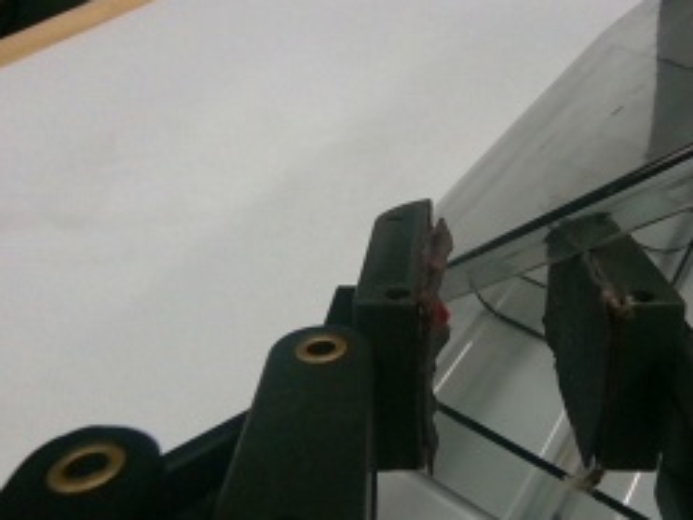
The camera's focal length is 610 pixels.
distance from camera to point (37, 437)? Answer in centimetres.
Roughly 20.3 cm
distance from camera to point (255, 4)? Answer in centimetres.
Roughly 41.0 cm
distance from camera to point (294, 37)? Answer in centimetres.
Roughly 37.0 cm
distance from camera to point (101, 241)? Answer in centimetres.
Roughly 26.2 cm
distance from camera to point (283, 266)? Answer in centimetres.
Roughly 23.9 cm
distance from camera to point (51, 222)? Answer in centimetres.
Roughly 27.5 cm
